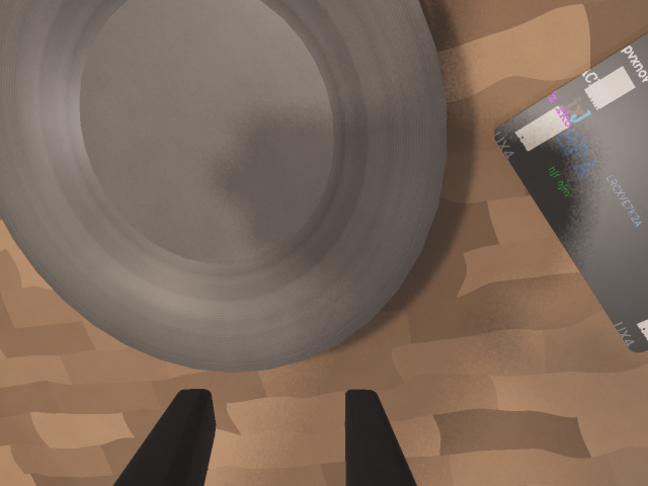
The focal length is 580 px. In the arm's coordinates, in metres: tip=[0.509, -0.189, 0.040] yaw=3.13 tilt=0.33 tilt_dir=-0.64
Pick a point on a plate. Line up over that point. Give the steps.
Plate: pixel (221, 166)
Where the gripper would land: (384, 238)
Gap right in the image ≈ -0.060 m
Gap up in the image ≈ 0.018 m
Image right, in the arm's axes = (cos(yaw), sin(yaw)) = (cos(3.13), sin(3.13)) = (-1.000, 0.012)
Image up, in the arm's axes = (-sin(yaw), cos(yaw)) = (-0.012, -1.000)
Move = gap right × image right + gap up × image up = -0.060 × (-1.000, 0.012) + 0.018 × (-0.012, -1.000) = (0.060, -0.019) m
Goal = tip + move = (0.509, -0.189) + (0.060, -0.019) = (0.569, -0.208) m
Length of the move = √(0.060² + (-0.019)²) = 0.063 m
Already lined up (within 0.02 m)? 0.063 ≥ 0.02, so no
